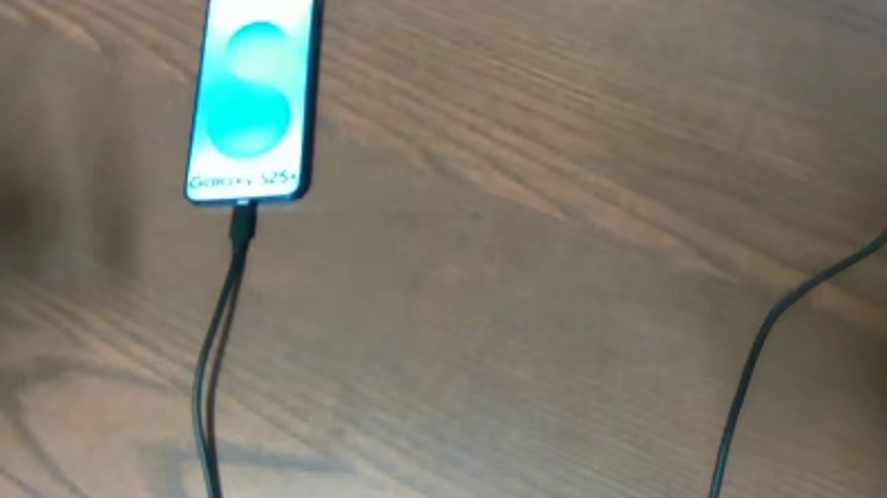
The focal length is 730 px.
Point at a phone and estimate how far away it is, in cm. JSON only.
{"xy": [251, 130], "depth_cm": 45.0}
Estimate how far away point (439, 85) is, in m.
0.465
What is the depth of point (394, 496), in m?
0.391
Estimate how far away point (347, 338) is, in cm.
41.8
